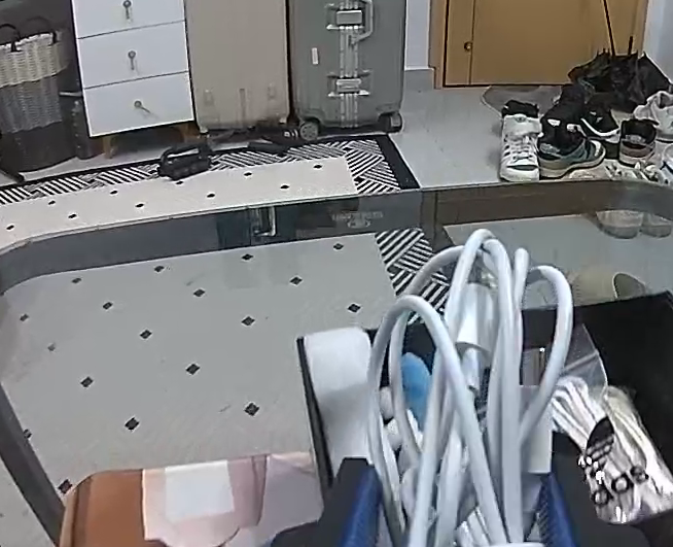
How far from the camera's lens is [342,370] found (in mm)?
222

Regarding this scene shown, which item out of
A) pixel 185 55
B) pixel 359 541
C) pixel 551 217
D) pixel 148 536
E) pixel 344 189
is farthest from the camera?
pixel 185 55

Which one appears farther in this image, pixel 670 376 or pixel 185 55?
pixel 185 55

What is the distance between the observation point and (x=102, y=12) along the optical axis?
1.682 m

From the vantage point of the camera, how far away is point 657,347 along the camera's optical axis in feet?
0.900

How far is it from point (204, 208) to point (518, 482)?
5.040 feet

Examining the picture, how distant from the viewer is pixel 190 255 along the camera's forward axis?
1.784ft

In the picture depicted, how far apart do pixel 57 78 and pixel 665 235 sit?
1843 millimetres

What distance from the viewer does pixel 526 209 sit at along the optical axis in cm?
56.9

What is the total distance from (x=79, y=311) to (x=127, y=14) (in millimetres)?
1467

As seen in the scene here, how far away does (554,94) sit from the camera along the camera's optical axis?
7.595ft

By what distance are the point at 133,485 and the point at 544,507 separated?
23.7cm

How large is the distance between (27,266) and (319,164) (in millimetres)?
1300

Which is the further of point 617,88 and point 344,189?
point 617,88

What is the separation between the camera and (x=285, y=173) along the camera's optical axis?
1723 millimetres

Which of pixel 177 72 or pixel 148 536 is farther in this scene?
pixel 177 72

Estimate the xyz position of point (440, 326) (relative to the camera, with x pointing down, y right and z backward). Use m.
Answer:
(0.009, 0.018, -0.111)

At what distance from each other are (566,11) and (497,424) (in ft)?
8.480

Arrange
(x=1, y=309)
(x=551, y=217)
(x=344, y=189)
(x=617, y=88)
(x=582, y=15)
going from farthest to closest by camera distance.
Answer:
(x=582, y=15) → (x=617, y=88) → (x=344, y=189) → (x=551, y=217) → (x=1, y=309)

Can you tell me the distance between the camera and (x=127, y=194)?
1.693 meters

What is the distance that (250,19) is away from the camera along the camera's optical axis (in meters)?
1.748

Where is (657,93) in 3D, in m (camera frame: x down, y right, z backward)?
(-0.637, 1.065, -1.897)

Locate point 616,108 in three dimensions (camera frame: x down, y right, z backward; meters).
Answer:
(-0.603, 0.973, -2.038)
